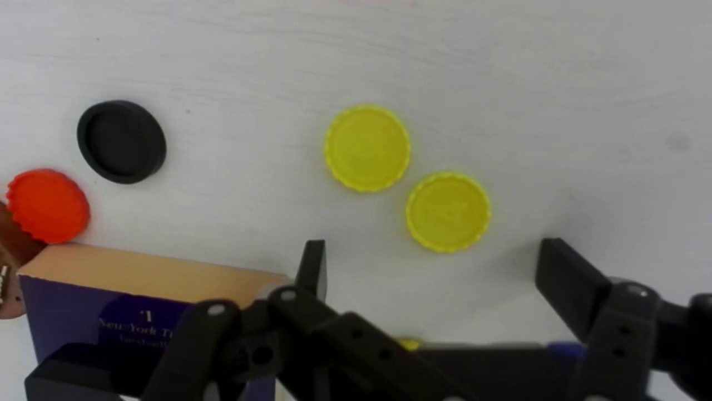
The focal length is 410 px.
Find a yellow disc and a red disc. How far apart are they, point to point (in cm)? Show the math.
Yellow disc: at (448, 211), depth ~ 15.2 cm
Red disc: at (48, 205), depth ~ 17.0 cm
Gap across the image ~ 16.2 cm
Depth gap = 17.0 - 15.2 = 1.8 cm
Straight-line distance = sqrt(gap across the image**2 + depth gap**2) = sqrt(16.2**2 + 1.8**2) = 16.3 cm
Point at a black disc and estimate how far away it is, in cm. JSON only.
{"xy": [121, 141], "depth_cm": 15.7}
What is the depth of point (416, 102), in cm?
14.3
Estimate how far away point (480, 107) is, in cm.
14.1
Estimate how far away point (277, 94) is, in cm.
14.8
